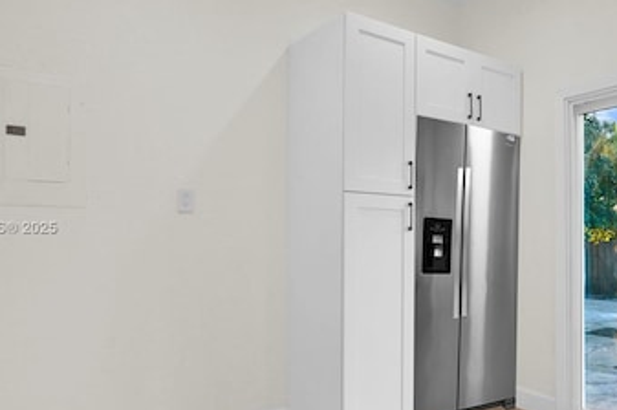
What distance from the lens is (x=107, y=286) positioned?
2.82 m

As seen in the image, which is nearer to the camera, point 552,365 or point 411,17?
point 552,365

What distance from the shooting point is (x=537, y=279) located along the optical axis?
329 centimetres

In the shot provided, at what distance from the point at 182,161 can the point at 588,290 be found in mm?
2480

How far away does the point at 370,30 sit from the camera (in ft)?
9.65

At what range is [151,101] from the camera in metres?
2.97

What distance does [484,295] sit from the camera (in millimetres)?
3298

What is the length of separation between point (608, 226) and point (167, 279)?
2532mm

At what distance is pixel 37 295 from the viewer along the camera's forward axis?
2679mm

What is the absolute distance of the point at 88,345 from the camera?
9.07 ft

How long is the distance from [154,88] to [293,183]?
0.87 metres

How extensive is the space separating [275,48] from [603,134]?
6.71 feet

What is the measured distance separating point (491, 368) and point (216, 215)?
1933 mm

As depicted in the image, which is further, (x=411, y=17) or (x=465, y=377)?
(x=411, y=17)

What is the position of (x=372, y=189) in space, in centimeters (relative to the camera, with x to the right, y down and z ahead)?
(36, -8, 290)

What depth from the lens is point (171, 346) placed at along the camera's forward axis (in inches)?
116

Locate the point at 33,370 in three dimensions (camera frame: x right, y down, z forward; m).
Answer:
(-1.19, 0.74, 2.65)

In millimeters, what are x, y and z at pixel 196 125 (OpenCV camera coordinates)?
(-565, -418, 3074)

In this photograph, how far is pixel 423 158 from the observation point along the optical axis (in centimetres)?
312

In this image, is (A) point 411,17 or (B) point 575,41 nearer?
(B) point 575,41

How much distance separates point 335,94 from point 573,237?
1695 millimetres
